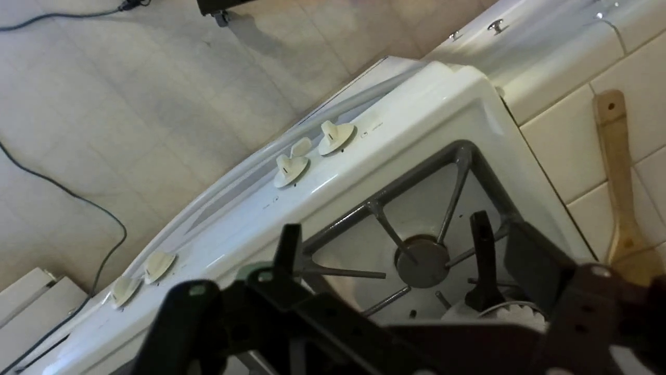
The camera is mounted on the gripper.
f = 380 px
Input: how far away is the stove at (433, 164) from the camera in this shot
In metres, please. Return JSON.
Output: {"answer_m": 0.424}
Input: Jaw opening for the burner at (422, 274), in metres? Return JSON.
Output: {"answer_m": 0.068}
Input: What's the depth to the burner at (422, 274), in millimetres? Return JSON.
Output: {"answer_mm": 490}
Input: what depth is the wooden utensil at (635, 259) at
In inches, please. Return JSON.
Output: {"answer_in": 18.1}
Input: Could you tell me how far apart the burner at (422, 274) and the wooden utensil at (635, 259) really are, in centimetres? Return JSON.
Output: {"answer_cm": 25.1}
